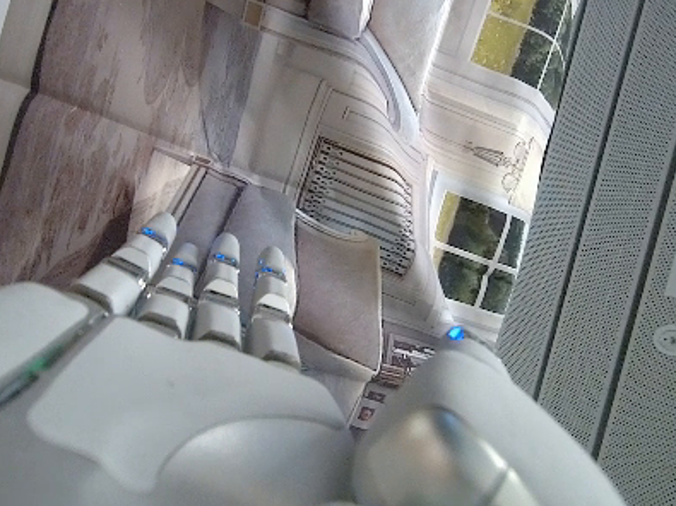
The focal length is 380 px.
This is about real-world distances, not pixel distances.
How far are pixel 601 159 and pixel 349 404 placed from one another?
4.035 feet

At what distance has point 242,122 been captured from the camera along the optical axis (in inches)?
19.62

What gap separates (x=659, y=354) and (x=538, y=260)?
0.371m

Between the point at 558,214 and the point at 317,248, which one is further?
the point at 558,214

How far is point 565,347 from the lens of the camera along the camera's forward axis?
1.342m

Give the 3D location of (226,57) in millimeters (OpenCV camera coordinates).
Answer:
(-146, -235, 473)

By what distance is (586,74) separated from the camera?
139.0 cm

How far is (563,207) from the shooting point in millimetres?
1395

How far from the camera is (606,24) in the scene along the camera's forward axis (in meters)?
1.401

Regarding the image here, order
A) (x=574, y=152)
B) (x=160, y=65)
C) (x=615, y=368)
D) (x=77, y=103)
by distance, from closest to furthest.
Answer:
(x=77, y=103)
(x=160, y=65)
(x=615, y=368)
(x=574, y=152)

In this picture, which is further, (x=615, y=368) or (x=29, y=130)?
(x=615, y=368)

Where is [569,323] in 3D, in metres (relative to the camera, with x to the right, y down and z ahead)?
(0.712, 0.207, 1.349)

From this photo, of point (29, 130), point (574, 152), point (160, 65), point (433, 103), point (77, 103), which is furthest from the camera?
point (574, 152)

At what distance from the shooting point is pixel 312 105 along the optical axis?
50.4cm

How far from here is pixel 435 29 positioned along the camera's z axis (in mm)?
640

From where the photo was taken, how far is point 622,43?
55.41 inches

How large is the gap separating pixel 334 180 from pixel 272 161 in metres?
0.090

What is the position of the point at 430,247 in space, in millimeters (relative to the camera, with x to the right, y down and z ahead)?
(155, -10, 708)

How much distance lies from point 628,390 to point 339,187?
1.110 m

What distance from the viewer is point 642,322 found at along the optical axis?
47.85 inches

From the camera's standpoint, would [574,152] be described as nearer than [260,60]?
No

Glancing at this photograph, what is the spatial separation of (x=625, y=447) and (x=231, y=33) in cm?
136.6

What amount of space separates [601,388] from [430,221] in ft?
2.954
